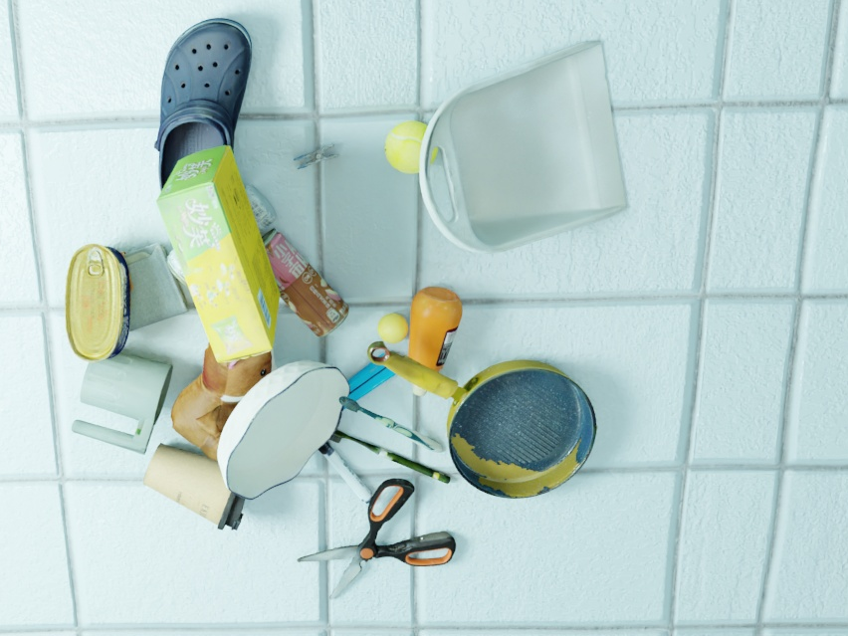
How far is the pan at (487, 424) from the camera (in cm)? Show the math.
Edge pixels: (370, 360), (579, 387)
Physical size parallel to the image plane ≈ 27.4 cm
Size in the image = sqrt((579 - 370)^2 + (387 - 360)^2) = 211 px
Focal length ≈ 910 px
Distance = focal length * physical size / size in the image = 910 * 27.4 / 211 = 118.2 cm
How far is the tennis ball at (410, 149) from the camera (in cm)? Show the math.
Edge pixels: (384, 149), (438, 150)
Physical size parallel to the image plane ≈ 6.7 cm
Size in the image = sqrt((438 - 384)^2 + (150 - 149)^2) = 54 px
Distance = focal length * physical size / size in the image = 910 * 6.7 / 54 = 112.9 cm
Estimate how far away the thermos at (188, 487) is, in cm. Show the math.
Edge pixels: (149, 461), (242, 515)
Physical size parallel to the image plane ≈ 14.6 cm
Size in the image = sqrt((242 - 149)^2 + (515 - 461)^2) = 108 px
Distance = focal length * physical size / size in the image = 910 * 14.6 / 108 = 123.0 cm
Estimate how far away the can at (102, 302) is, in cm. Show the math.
Edge pixels: (99, 244), (95, 360)
Physical size parallel to the image plane ≈ 14.7 cm
Size in the image = sqrt((99 - 95)^2 + (360 - 244)^2) = 116 px
Distance = focal length * physical size / size in the image = 910 * 14.7 / 116 = 115.3 cm
